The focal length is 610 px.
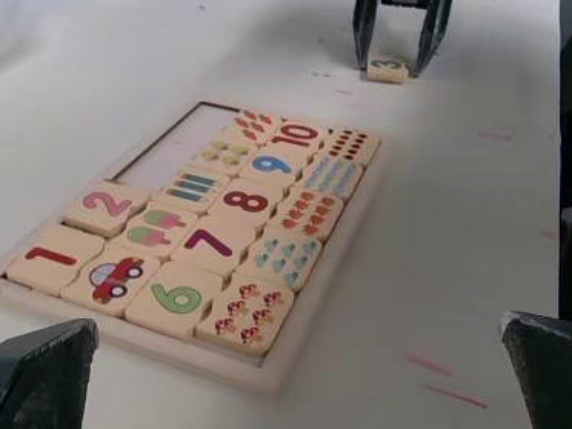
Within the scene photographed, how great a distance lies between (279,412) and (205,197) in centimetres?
12.3

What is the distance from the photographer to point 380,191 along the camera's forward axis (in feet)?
1.016

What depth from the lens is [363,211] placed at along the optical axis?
11.50 inches

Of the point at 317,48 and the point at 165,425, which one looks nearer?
the point at 165,425

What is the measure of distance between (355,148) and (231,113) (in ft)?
0.276

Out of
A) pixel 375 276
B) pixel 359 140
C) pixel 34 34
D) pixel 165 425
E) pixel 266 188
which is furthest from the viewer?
pixel 34 34

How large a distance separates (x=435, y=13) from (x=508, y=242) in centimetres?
21.5

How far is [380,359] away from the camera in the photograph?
0.216 meters

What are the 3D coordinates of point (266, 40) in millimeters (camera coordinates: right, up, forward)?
(-16, 133, 483)

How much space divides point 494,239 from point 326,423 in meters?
0.136

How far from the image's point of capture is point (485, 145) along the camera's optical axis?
14.16 inches

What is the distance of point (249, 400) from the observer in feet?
0.640

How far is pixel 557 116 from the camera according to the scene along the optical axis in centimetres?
39.7

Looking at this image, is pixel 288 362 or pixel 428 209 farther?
pixel 428 209

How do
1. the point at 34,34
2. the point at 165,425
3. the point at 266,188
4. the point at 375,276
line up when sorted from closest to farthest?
the point at 165,425, the point at 375,276, the point at 266,188, the point at 34,34

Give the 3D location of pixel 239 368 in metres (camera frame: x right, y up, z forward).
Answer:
(-0.016, -0.053, 0.205)

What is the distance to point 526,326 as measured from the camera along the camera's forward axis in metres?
0.093

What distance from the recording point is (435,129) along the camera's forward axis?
0.372 metres

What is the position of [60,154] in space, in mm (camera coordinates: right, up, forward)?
(-119, 31, 317)

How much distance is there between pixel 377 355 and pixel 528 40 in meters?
0.385

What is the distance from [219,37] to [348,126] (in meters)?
0.168

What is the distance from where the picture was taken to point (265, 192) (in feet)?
0.958

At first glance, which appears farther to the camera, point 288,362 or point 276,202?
point 276,202
